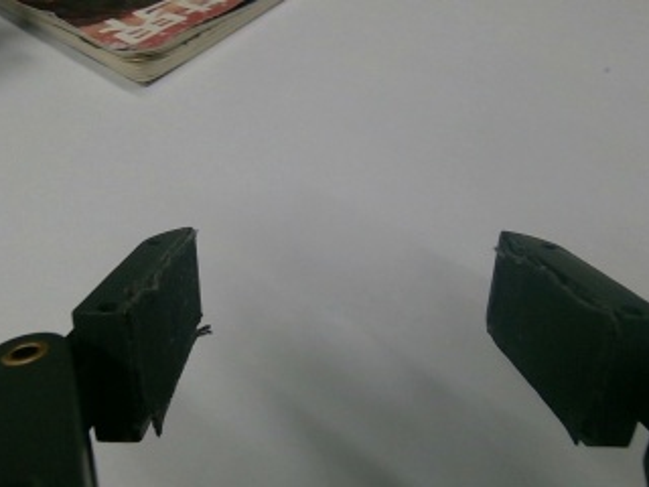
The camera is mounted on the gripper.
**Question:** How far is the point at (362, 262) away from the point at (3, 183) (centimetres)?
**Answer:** 16.0 centimetres

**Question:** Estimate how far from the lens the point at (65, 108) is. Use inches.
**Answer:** 8.5 inches

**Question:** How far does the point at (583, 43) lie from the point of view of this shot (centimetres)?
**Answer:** 21.1 centimetres

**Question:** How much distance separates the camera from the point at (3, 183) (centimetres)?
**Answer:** 18.5 centimetres

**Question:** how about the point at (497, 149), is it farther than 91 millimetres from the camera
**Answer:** Yes

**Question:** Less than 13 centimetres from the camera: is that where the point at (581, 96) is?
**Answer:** No

